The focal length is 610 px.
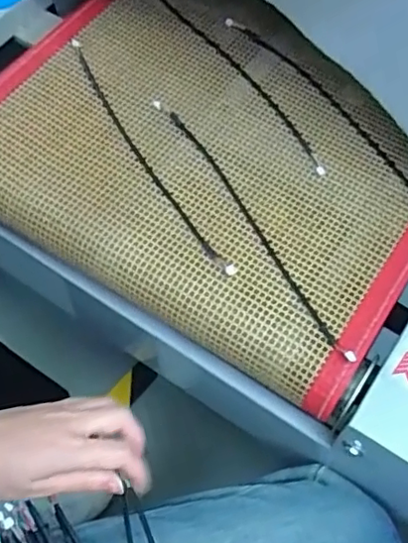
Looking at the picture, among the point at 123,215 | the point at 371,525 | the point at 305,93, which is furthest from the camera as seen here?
the point at 305,93

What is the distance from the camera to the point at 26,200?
20.15 inches

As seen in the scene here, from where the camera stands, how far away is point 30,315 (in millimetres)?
1153

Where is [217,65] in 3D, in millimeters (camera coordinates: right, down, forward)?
(13, -187, 561)

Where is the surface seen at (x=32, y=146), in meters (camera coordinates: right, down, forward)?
(-0.144, -0.106, 0.527)

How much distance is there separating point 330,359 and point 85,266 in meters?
0.207

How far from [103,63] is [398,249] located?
31.6 cm

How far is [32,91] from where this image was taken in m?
0.551

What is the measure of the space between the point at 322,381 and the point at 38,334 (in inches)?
33.46

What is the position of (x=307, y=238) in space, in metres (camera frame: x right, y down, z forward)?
(0.081, -0.026, 0.476)

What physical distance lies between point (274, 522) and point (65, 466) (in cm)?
15.9

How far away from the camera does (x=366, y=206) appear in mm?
489

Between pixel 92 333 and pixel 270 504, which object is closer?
pixel 270 504

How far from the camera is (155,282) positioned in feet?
1.521

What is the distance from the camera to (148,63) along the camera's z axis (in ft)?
1.845

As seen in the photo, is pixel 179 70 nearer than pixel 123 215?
No

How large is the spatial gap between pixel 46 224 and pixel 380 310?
0.273 metres

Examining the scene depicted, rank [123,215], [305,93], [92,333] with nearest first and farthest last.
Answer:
[123,215]
[305,93]
[92,333]

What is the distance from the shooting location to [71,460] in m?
0.380

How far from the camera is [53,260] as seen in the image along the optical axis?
1.708 feet

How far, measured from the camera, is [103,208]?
502mm

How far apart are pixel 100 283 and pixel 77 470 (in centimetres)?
16.5

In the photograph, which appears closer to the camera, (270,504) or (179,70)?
(270,504)
